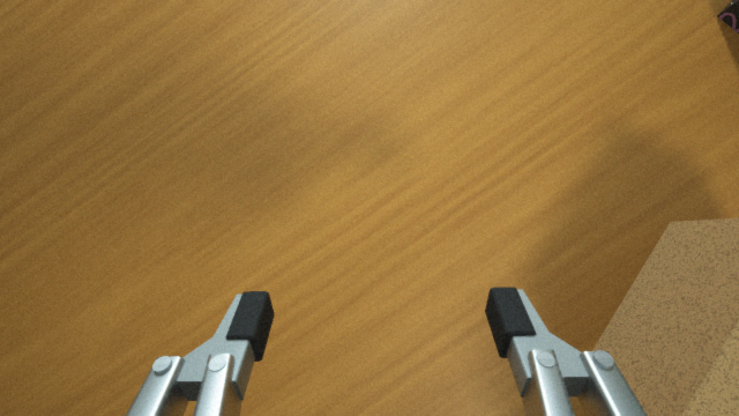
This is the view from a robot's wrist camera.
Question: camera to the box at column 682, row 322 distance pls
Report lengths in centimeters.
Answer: I'd estimate 15.4 cm.

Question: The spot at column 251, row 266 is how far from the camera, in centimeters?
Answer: About 22.0 cm.

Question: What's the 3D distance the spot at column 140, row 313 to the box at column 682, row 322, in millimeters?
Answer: Best guess: 282 mm.

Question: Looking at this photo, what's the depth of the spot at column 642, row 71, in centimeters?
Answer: Looks like 20.8 cm.

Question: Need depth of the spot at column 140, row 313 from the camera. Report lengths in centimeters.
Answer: The spot at column 140, row 313 sits about 22.4 cm away.

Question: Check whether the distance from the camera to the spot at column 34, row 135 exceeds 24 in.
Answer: No.

